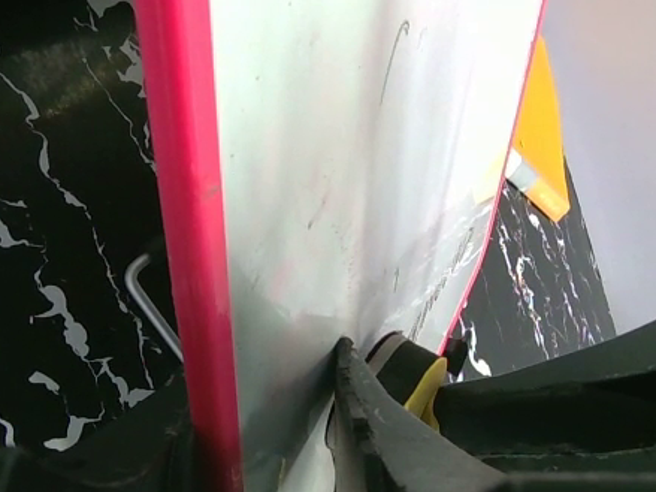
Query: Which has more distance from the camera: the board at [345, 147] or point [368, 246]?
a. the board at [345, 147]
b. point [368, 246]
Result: b.
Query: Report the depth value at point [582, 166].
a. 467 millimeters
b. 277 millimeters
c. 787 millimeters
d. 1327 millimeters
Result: c.
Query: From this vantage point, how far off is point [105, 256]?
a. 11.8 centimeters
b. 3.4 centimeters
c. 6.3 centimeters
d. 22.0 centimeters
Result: d.
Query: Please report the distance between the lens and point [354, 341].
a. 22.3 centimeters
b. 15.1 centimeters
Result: b.
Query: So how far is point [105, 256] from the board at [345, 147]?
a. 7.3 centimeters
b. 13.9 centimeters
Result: b.
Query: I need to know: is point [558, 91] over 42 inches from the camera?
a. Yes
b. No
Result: b.
